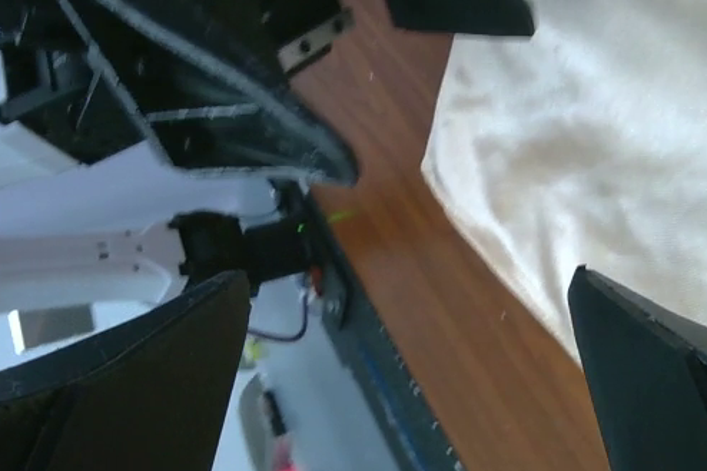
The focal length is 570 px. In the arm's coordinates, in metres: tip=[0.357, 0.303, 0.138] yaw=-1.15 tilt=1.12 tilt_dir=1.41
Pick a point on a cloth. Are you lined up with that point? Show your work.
Cloth: pixel (664, 142)
Going straight down, the gripper lands at: (698, 198)
Gap right in the picture ≈ -0.018 m
Gap up in the picture ≈ 0.018 m
Picture right, in the arm's axes = (cos(yaw), sin(yaw)) = (cos(-1.15), sin(-1.15)) = (0.408, -0.913)
Picture up, in the arm's axes = (-sin(yaw), cos(yaw)) = (0.913, 0.408)
Move = gap right · picture right + gap up · picture up = -0.018 · (0.408, -0.913) + 0.018 · (0.913, 0.408) = (0.009, 0.024) m
Goal = tip + move = (0.357, 0.303) + (0.009, 0.024) = (0.366, 0.327) m
Distance to move = √(0.009² + 0.024²) = 0.026 m
Lined up (within 0.02 m)? 0.026 ≥ 0.02, so no
